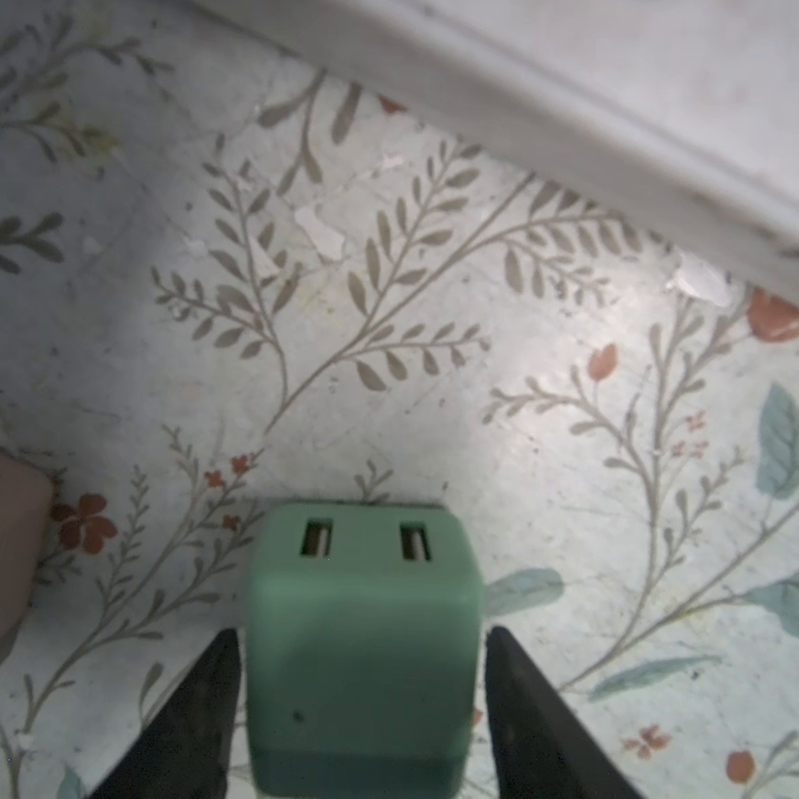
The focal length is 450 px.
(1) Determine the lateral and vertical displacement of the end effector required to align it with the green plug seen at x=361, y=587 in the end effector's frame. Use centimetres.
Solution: right by 0.1, up by 3.0
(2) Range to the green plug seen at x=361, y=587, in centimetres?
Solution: 7.2
